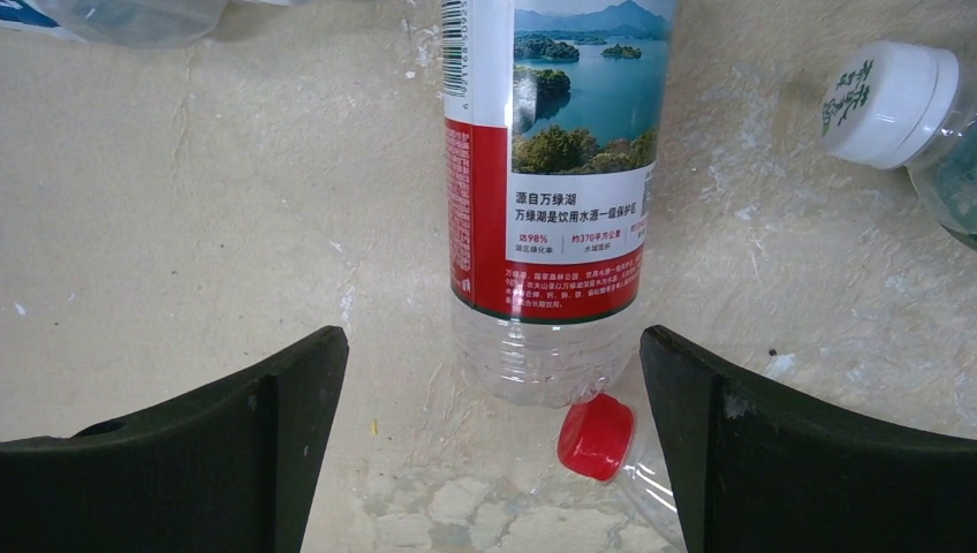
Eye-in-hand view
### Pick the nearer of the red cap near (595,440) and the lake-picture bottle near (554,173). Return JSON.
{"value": "lake-picture bottle"}

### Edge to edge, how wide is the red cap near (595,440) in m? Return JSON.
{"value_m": 0.026}

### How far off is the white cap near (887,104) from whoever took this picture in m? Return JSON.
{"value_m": 0.121}

